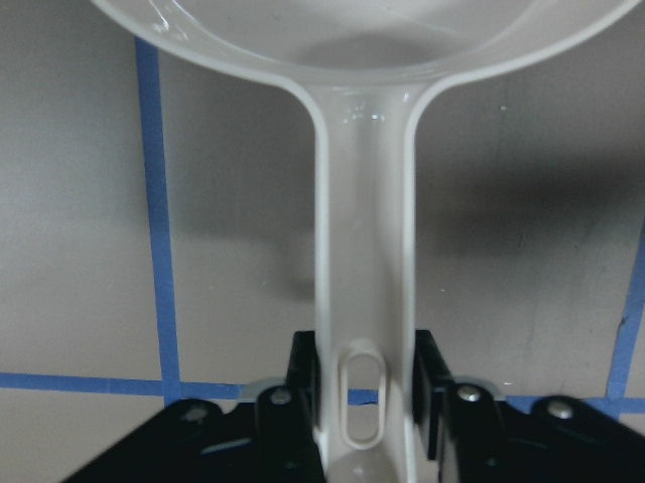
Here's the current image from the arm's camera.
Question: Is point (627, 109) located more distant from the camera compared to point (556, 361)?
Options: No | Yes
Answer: No

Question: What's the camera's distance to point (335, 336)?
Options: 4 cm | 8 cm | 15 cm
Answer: 15 cm

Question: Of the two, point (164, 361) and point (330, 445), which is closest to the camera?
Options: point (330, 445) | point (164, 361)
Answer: point (330, 445)

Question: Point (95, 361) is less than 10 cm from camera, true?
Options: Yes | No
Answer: No

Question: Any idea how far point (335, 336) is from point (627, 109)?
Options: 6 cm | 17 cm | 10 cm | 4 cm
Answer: 17 cm

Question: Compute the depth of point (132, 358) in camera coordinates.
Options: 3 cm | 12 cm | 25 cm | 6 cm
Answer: 25 cm

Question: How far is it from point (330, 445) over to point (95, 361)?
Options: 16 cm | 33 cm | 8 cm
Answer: 16 cm

